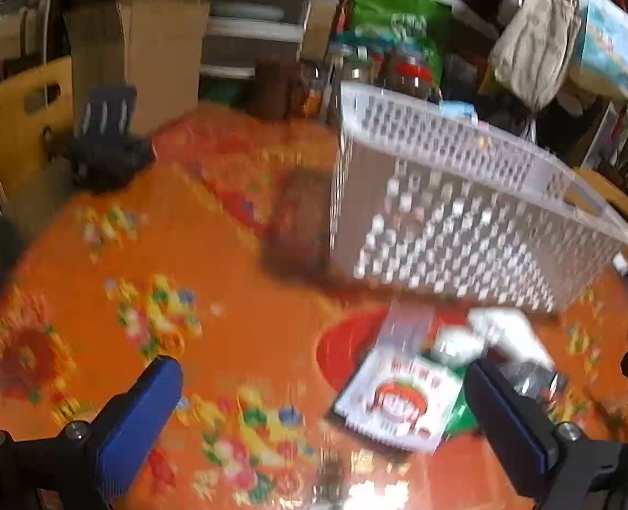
Q1. quick q: the white basket at pixel <468, 222> farther from cam than the orange tablecloth at pixel <170, 255>? True or false?
A1. false

Q2. please estimate depth for the spot at pixel <593, 253>
In meters, please.
A2. approximately 0.215 m

Q3. How far is the white basket at pixel <468, 222> from the orange tablecloth at pixel <170, 255>, in meters?
A3. approximately 0.228 m

Q4. What distance separates the spot at pixel <360, 95> from the camera, in meters?
A4. approximately 0.339 m

Q5. Looking at this photo, what's the depth of the spot at pixel <481, 156>, in meters?
A5. approximately 0.372 m

